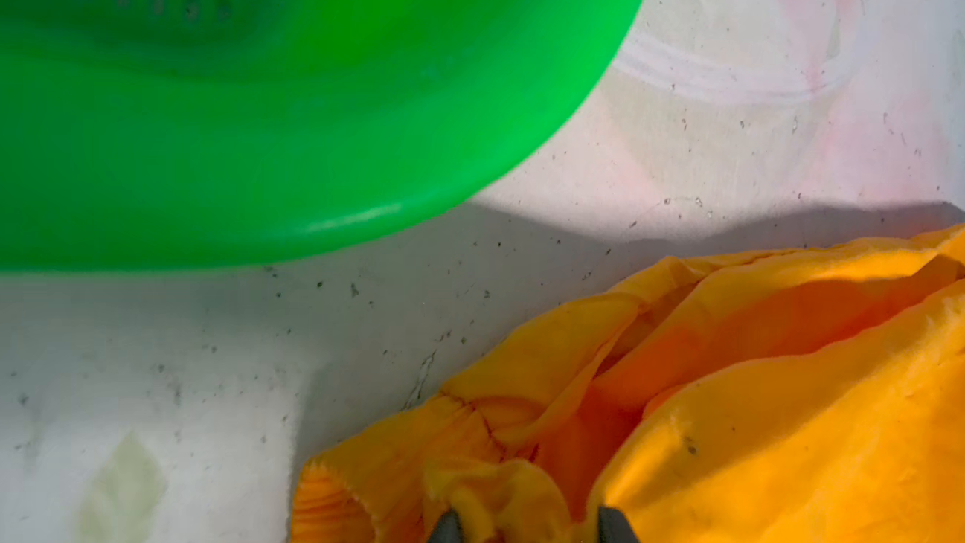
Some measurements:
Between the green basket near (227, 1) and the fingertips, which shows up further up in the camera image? In the camera image, the green basket near (227, 1) appears further up.
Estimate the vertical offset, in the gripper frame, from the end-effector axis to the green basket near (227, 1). The gripper should go 3.2 inches up.
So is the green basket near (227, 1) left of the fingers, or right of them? I'm going with left.
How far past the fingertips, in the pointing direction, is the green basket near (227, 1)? 2.9 inches along the approach axis.
